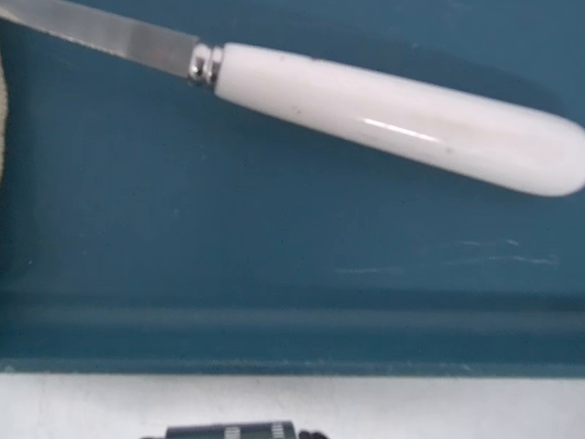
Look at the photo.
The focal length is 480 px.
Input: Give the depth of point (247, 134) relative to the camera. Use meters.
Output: About 0.107 m
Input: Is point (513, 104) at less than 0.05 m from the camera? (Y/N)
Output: N
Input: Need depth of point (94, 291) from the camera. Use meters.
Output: About 0.105 m
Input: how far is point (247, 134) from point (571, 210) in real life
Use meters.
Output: About 0.076 m
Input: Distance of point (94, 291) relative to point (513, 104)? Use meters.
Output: About 0.103 m
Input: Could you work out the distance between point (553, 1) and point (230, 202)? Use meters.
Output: About 0.083 m
